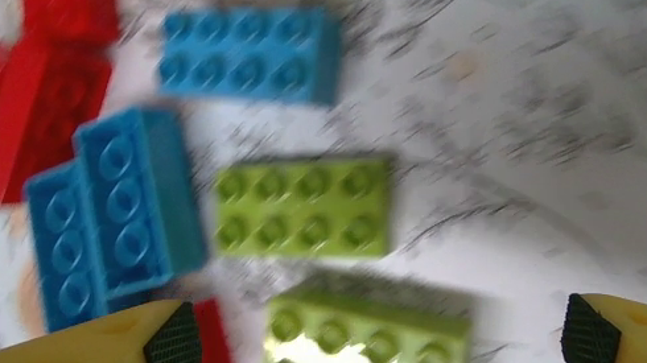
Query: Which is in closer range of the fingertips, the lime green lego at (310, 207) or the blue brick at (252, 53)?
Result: Comparing the lime green lego at (310, 207) with the blue brick at (252, 53), the fingertips are nearer to the lime green lego.
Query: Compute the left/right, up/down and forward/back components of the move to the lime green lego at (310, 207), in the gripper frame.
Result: In the end effector's own frame, reaching the lime green lego at (310, 207) takes a move of 0.9 inches left, 1.0 inches down and 2.9 inches forward.
